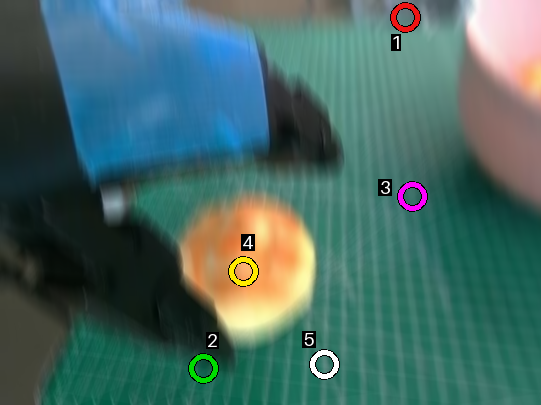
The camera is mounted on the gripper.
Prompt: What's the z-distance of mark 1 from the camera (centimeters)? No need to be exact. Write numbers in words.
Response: One hundred four centimetres.

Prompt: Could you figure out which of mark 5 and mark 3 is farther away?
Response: Mark 3.

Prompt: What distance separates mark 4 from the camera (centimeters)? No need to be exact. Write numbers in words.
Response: Fifteen centimetres.

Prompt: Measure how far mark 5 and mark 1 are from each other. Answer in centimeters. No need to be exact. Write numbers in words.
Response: One hundred seventeen centimetres.

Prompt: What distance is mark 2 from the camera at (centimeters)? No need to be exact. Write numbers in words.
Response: Seventeen centimetres.

